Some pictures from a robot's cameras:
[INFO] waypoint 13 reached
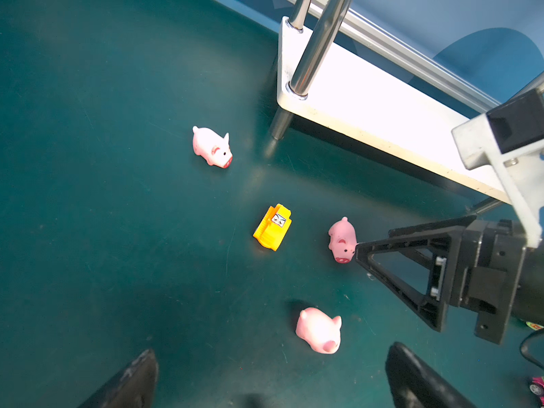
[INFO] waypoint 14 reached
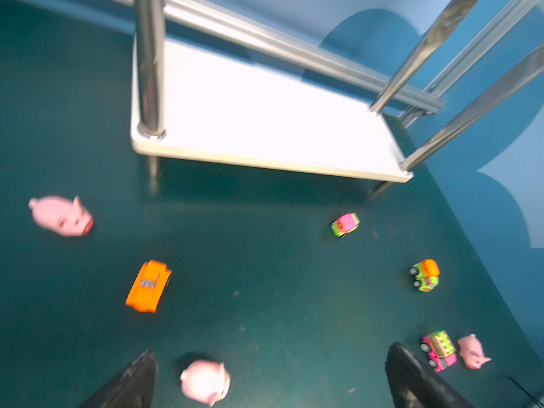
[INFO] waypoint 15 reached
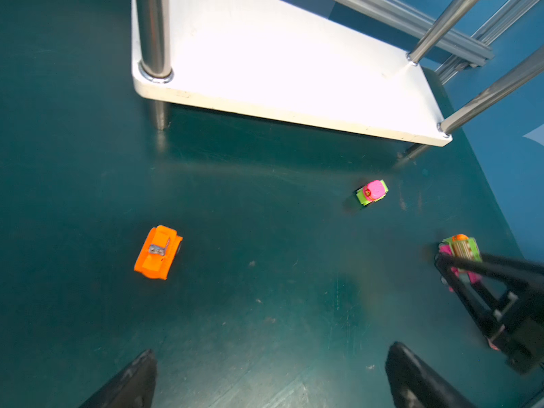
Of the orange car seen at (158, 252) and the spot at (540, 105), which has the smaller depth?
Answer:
the orange car seen at (158, 252)
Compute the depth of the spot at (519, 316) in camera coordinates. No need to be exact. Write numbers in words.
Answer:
one hundred seventy-nine millimetres
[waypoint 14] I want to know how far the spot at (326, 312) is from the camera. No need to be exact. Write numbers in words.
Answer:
three hundred seventeen millimetres
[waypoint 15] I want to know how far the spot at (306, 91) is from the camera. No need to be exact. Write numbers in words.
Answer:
three hundred six millimetres
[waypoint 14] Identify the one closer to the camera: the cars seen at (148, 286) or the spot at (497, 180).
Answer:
the cars seen at (148, 286)
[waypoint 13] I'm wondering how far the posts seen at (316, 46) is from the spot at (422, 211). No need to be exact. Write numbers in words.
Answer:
three hundred six millimetres
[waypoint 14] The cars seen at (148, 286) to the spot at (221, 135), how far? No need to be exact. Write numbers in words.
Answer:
one hundred ninety-two millimetres
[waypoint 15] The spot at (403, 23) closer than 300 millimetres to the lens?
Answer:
no
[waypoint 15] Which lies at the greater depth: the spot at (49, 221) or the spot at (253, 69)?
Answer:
the spot at (253, 69)
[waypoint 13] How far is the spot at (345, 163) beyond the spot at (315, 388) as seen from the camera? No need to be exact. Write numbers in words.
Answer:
one hundred eighty millimetres
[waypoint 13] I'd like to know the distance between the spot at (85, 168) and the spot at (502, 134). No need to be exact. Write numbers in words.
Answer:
three hundred twenty millimetres
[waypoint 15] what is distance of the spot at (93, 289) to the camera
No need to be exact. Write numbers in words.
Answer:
one hundred ninety-two millimetres
